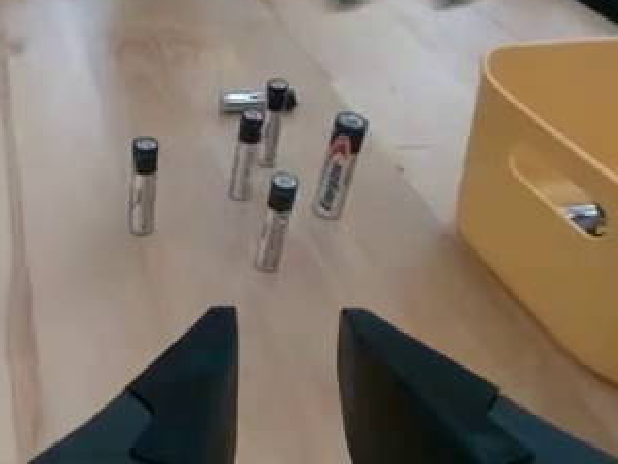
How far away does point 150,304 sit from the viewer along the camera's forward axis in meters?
0.25

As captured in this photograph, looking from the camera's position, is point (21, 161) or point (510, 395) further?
point (21, 161)

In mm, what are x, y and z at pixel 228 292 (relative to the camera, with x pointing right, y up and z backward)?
(-32, -24, -260)

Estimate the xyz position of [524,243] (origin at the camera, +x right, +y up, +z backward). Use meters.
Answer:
(0.082, -0.004, -0.269)

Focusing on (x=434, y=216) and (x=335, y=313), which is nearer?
(x=335, y=313)

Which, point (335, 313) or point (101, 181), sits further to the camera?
point (101, 181)

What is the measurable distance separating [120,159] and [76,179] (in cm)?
2.6

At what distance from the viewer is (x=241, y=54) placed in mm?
417

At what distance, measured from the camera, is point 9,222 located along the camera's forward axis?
262mm

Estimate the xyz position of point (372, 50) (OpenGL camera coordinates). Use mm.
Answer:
(42, 124, -457)

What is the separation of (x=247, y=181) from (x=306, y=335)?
8.5cm

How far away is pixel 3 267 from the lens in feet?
0.80

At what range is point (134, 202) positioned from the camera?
26.5 cm

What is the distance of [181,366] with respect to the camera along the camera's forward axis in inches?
3.11

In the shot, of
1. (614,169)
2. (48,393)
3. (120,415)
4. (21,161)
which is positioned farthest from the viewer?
(614,169)

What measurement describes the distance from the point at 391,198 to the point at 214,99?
116mm

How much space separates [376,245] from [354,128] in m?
0.05

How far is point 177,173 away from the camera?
12.26 inches

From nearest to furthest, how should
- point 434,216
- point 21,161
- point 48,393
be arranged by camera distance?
1. point 48,393
2. point 21,161
3. point 434,216

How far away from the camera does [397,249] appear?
0.30m

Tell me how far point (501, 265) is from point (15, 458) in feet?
0.65

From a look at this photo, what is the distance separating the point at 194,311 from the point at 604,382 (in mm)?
156

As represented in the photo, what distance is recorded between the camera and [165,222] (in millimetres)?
283
